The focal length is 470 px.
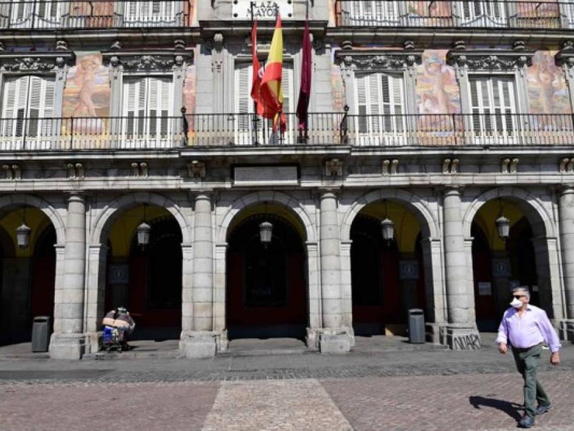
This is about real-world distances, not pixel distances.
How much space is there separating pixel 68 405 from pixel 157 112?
31.0ft

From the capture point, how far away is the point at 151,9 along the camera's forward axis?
15.4m

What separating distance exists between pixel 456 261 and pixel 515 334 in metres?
7.64

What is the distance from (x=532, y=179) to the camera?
14.0 meters

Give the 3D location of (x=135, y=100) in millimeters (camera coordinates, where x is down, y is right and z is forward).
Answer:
(-3568, -4707, 14652)

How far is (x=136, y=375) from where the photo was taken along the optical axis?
10129 millimetres

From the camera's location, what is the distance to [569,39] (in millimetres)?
15227

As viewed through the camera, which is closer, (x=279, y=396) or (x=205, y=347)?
(x=279, y=396)

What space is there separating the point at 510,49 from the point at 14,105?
15.7m

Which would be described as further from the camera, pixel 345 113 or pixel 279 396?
pixel 345 113

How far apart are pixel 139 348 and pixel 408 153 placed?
31.6 feet

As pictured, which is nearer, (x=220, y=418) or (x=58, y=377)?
(x=220, y=418)

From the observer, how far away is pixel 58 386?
9044 millimetres

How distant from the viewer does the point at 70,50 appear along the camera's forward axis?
48.2 ft

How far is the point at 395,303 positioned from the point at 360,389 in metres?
9.15

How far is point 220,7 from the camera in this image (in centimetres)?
1468

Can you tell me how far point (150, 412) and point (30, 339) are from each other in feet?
37.8

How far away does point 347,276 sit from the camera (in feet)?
44.9

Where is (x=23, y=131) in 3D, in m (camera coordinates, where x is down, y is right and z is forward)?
(-2.54, -7.94, 14.21)

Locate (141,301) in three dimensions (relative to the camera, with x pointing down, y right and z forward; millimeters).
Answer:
(3056, -5172, 16735)

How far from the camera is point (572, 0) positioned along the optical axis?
633 inches

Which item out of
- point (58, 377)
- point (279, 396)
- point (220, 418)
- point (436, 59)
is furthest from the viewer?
point (436, 59)

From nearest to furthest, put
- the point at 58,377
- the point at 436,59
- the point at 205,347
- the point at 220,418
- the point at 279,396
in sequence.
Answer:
the point at 220,418 → the point at 279,396 → the point at 58,377 → the point at 205,347 → the point at 436,59
